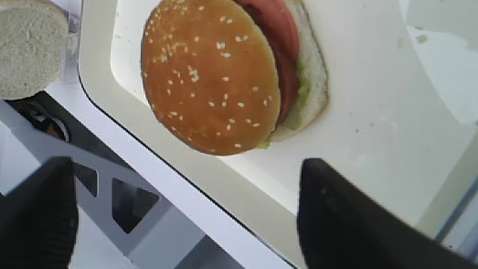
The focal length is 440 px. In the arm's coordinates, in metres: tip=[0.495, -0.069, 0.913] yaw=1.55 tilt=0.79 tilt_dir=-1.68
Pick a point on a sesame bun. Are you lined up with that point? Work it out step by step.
Sesame bun: pixel (208, 69)
Where the gripper would land if it went straight down: (390, 78)
Offset right in the picture ≈ -0.056 m
Offset up in the picture ≈ 0.006 m
Picture right, in the arm's axes = (cos(yaw), sin(yaw)) = (cos(1.55), sin(1.55)) = (0.021, 1.000)
Picture up, in the arm's axes = (-sin(yaw), cos(yaw)) = (-1.000, 0.021)
Move = offset right * picture right + offset up * picture up = -0.056 * (0.021, 1.000) + 0.006 * (-1.000, 0.021) = (-0.007, -0.056) m
Goal = tip + move = (0.495, -0.069) + (-0.007, -0.056) = (0.488, -0.125) m
Length of the move = sqrt((-0.007)^2 + (-0.056)^2) = 0.056 m
Lined up (within 0.02 m)? 0.056 >= 0.02, so no
